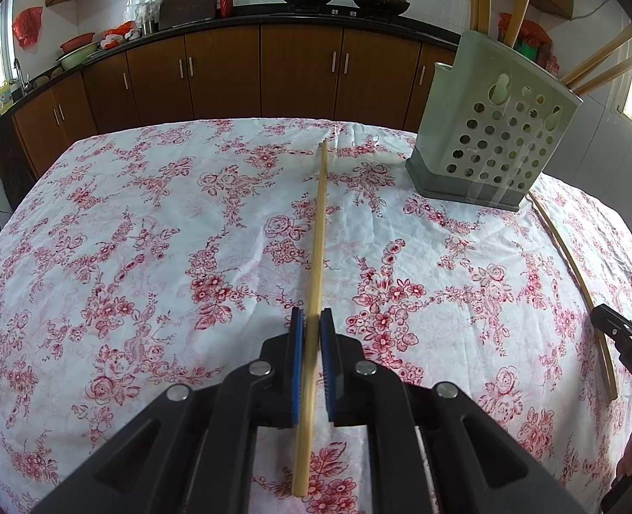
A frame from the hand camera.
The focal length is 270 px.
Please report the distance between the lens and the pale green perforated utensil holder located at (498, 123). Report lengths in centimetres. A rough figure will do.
14 centimetres.

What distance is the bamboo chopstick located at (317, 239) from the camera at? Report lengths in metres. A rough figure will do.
0.16 metres.

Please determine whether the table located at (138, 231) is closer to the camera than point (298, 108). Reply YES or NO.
YES.

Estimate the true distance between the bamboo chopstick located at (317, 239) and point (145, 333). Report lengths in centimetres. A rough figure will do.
11 centimetres.

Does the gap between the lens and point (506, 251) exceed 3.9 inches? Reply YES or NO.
YES.

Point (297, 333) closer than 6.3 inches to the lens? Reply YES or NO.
YES.

